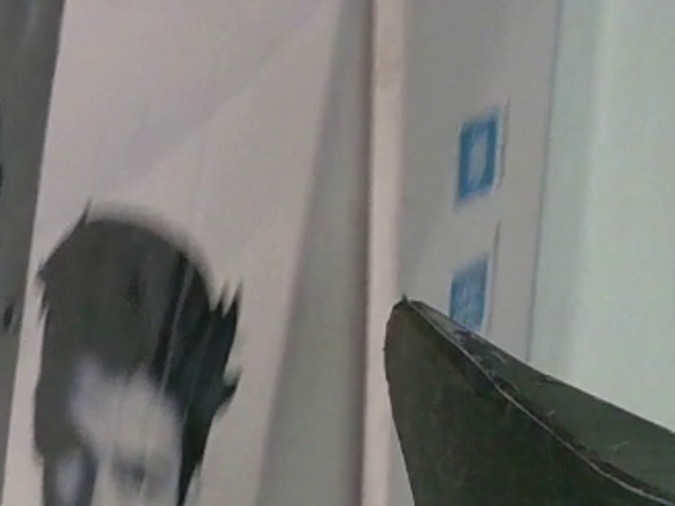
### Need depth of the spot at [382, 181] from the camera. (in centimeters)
~15.4 centimeters

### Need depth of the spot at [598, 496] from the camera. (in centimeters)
~8.1 centimeters

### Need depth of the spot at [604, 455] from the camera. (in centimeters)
~8.7 centimeters

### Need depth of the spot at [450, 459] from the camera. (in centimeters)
~11.9 centimeters

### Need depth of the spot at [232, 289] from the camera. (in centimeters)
~15.5 centimeters

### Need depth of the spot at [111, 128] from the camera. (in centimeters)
~16.8 centimeters

